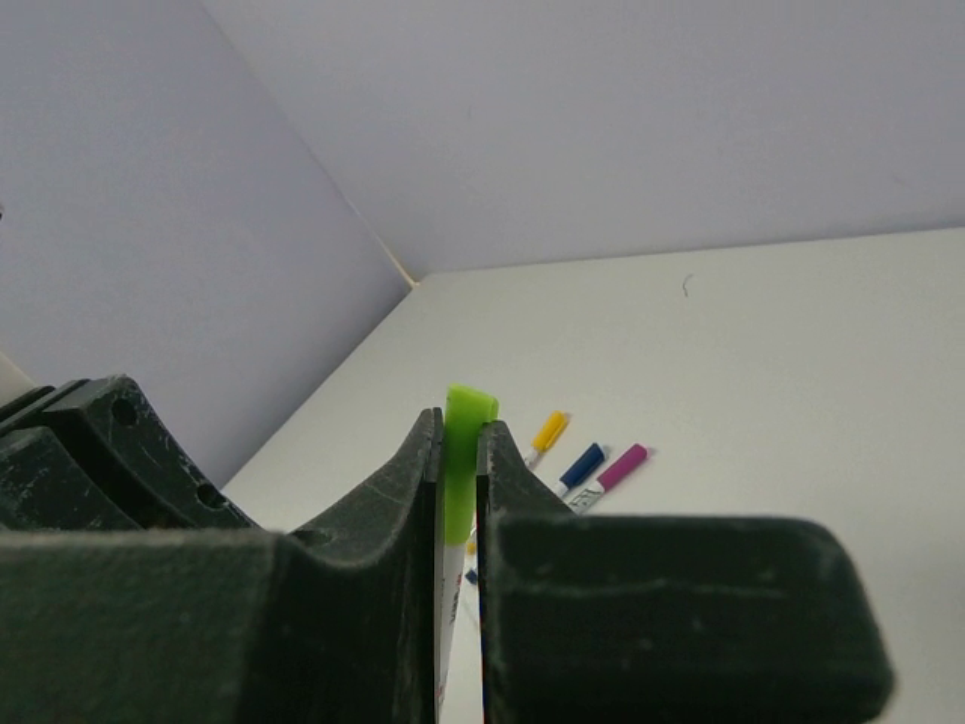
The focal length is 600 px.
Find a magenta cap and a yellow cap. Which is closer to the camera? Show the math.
Magenta cap: pixel (635, 456), depth: about 43.4 cm
Yellow cap: pixel (545, 441), depth: about 50.0 cm
Comparison: 43.4 < 50.0
Closer: magenta cap
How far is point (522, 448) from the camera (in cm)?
51.8
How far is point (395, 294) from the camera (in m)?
0.987
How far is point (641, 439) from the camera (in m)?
0.454
